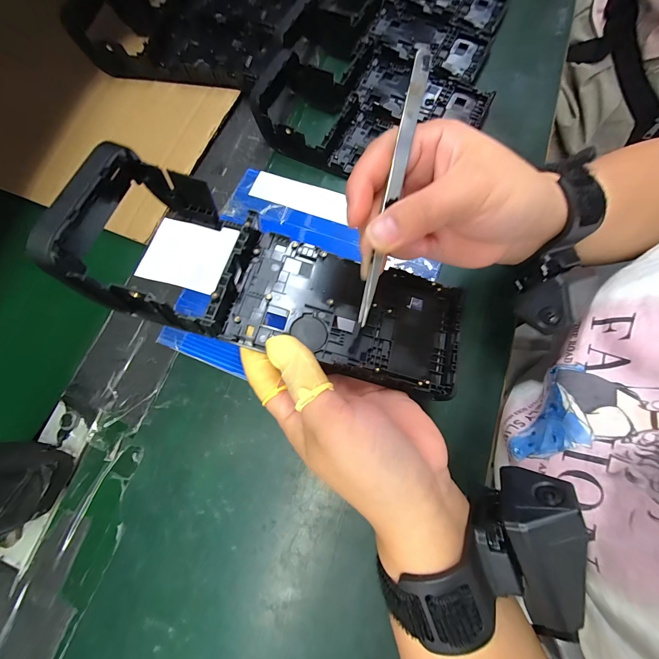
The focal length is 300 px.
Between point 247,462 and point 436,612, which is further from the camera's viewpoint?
point 247,462

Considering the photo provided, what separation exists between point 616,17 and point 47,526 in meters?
0.959

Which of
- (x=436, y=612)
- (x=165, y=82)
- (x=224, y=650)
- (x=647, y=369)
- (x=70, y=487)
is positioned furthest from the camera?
(x=165, y=82)

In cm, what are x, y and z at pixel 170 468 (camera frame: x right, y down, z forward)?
(-12.6, 10.9, 23.9)

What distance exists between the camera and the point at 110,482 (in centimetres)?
23.8

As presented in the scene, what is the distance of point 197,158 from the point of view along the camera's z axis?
31.4 cm

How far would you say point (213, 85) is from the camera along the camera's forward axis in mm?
329

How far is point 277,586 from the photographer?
0.693 feet

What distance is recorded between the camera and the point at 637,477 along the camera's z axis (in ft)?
0.454

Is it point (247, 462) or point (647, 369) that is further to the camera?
point (247, 462)

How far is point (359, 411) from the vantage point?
5.38 inches

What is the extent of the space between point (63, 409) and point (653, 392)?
400 mm

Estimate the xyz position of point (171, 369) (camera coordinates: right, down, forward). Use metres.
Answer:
(-0.135, 0.034, 0.260)

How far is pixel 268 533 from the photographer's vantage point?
0.221 meters

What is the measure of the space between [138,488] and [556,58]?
0.598 m

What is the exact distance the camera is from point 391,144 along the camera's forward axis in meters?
0.148

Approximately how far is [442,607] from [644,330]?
0.569 ft

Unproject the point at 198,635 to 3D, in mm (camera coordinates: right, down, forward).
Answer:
(-90, 210, 208)

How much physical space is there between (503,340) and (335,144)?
246 mm

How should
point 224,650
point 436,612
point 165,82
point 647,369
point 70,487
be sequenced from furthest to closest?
point 165,82 > point 70,487 > point 224,650 > point 647,369 > point 436,612

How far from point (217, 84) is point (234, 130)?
0.055m

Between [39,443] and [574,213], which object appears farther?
[39,443]

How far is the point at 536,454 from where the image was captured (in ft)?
0.598
